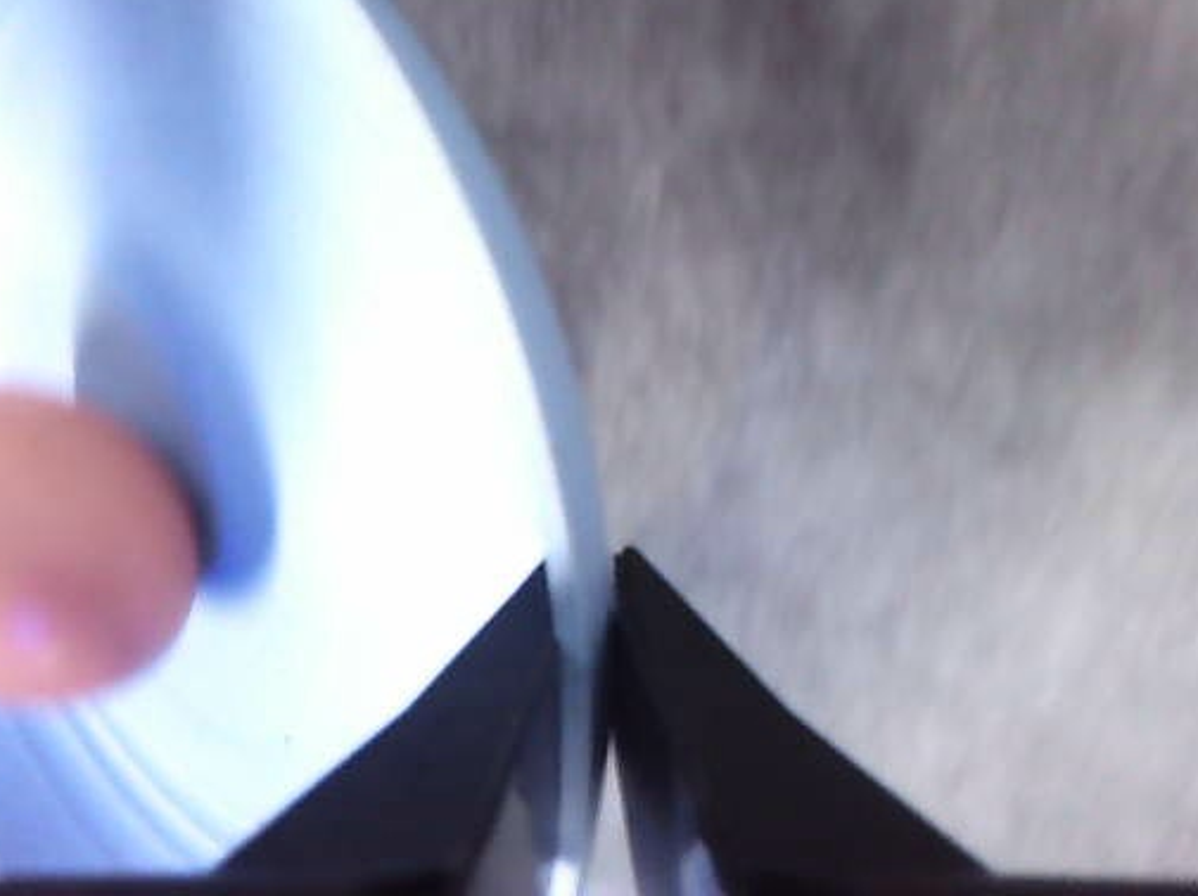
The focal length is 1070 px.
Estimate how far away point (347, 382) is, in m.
0.150
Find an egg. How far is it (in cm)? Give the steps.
Location: (17, 541)
Endpoints: (17, 392), (17, 702)
Apparent span = 702 - 392 = 310 px
Real span ≈ 4.7 cm
Depth = focal length · real span / apparent span = 1070 · 4.7 / 310 = 16.2 cm
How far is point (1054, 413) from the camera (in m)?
0.156
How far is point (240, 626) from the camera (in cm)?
17.6
